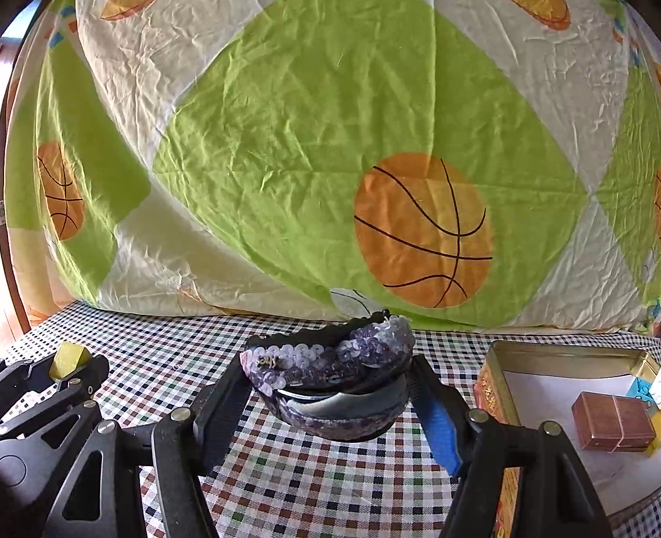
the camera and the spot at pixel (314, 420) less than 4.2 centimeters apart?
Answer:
no
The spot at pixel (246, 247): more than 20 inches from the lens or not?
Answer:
no
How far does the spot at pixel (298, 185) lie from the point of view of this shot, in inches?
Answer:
about 9.9 inches
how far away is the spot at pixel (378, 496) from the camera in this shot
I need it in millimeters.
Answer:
about 131 millimeters
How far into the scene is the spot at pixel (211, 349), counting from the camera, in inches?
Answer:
about 11.0 inches
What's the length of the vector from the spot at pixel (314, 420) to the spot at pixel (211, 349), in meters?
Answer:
about 0.240 meters
